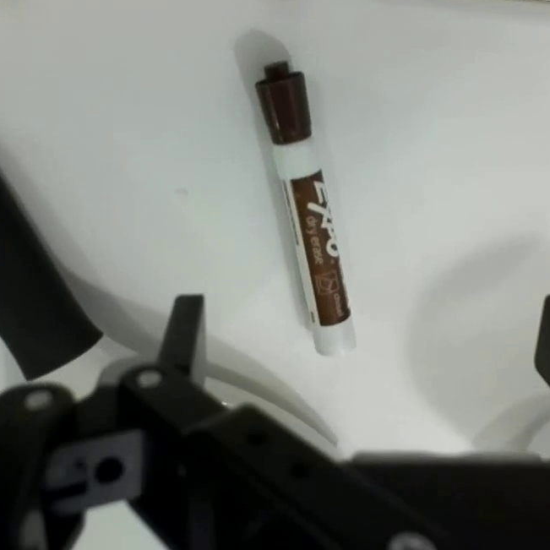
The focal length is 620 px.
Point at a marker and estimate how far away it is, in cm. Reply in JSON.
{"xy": [280, 90], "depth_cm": 22.3}
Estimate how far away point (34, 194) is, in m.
0.251
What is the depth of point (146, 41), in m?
0.230
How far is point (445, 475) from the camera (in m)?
0.093
